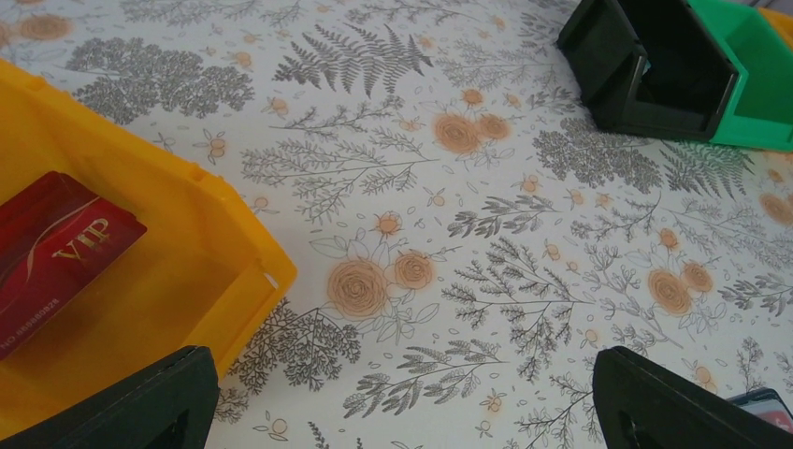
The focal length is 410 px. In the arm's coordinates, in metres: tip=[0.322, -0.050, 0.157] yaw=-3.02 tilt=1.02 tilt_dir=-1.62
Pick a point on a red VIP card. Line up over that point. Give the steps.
Red VIP card: pixel (56, 253)
Spot straight below the gripper: (334, 429)
Error right in the image: about -0.155 m
Error up in the image: about 0.077 m
Image right, in the arm's axes = (cos(yaw), sin(yaw)) = (cos(-3.02), sin(-3.02)) = (-0.993, -0.121)
Image up, in the arm's axes = (-sin(yaw), cos(yaw)) = (0.121, -0.993)
Move = error right * image right + error up * image up = -0.155 * (-0.993, -0.121) + 0.077 * (0.121, -0.993) = (0.163, -0.058) m
Target = tip + move = (0.322, -0.050) + (0.163, -0.058) = (0.485, -0.108) m
Distance to move = sqrt(0.163^2 + (-0.058)^2) = 0.173 m
Lined up before the move (within 0.02 m)? 0.173 >= 0.02, so no
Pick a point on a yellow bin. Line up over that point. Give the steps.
Yellow bin: pixel (187, 234)
Spot straight below the gripper: (334, 429)
Error right in the image: about -0.097 m
Error up in the image: about 0.099 m
Image right, in the arm's axes = (cos(yaw), sin(yaw)) = (cos(-3.02), sin(-3.02)) = (-0.993, -0.121)
Image up, in the arm's axes = (-sin(yaw), cos(yaw)) = (0.121, -0.993)
Move = error right * image right + error up * image up = -0.097 * (-0.993, -0.121) + 0.099 * (0.121, -0.993) = (0.108, -0.087) m
Target = tip + move = (0.322, -0.050) + (0.108, -0.087) = (0.430, -0.137) m
Distance to move = sqrt(0.108^2 + (-0.087)^2) = 0.139 m
Lined up before the move (within 0.02 m)? 0.139 >= 0.02, so no
